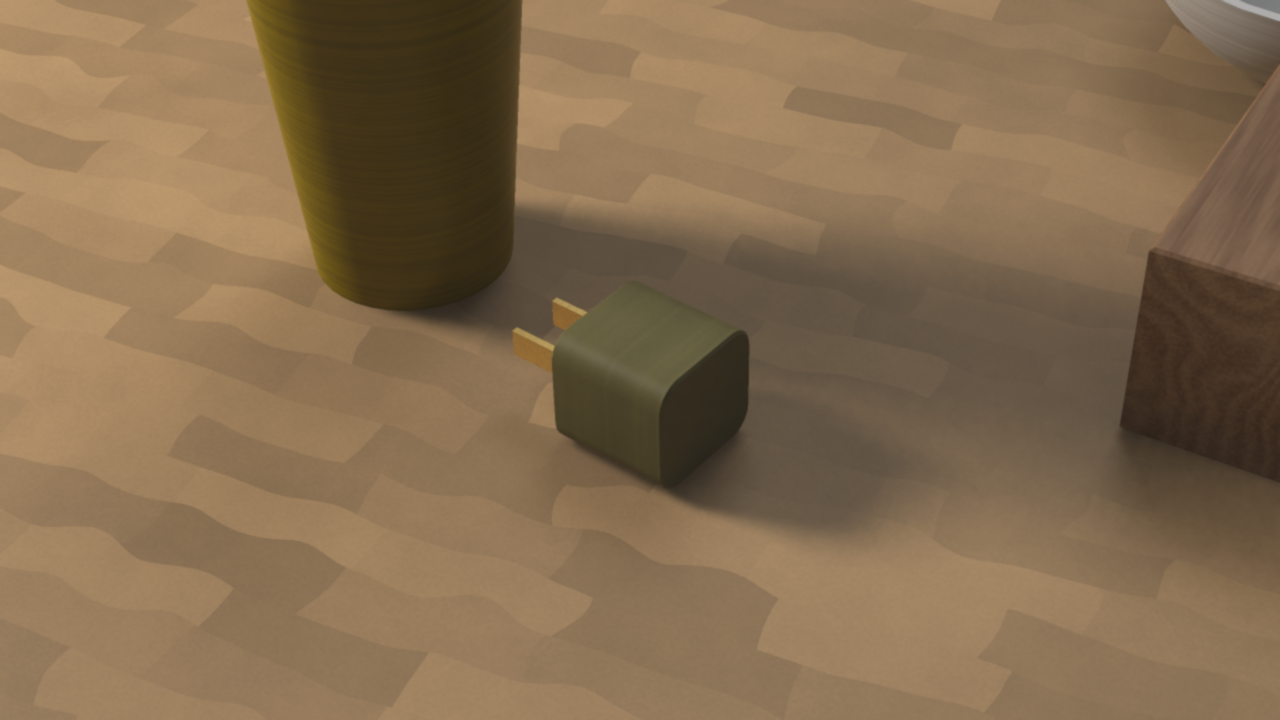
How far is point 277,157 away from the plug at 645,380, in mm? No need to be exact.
154
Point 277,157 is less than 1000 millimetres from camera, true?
Yes.
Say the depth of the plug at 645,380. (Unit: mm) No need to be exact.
398
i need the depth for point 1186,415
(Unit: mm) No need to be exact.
413
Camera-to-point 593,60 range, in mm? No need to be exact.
542
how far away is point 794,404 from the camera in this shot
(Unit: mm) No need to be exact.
432
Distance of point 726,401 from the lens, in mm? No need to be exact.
415
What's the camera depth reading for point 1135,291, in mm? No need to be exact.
460
